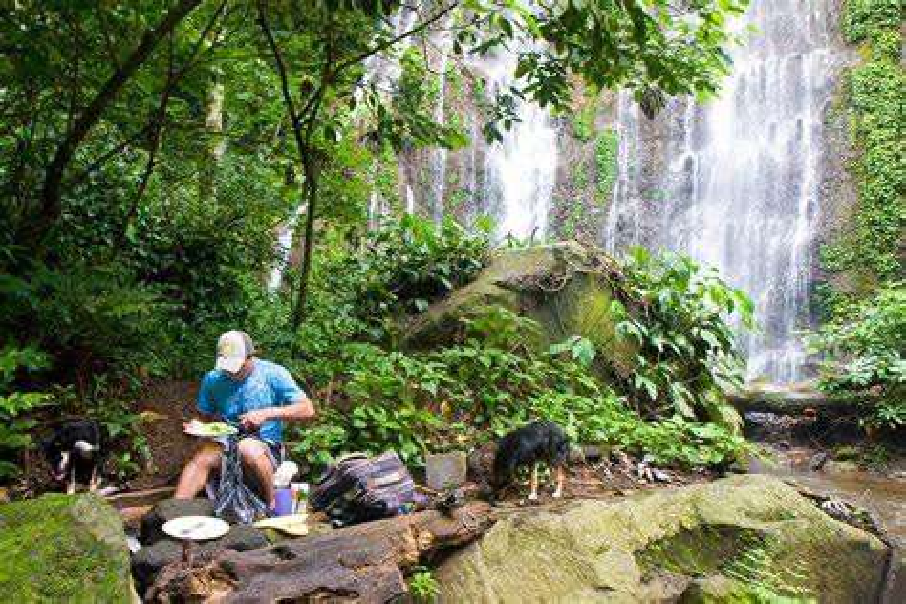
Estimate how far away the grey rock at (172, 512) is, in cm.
337.7
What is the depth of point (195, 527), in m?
3.166
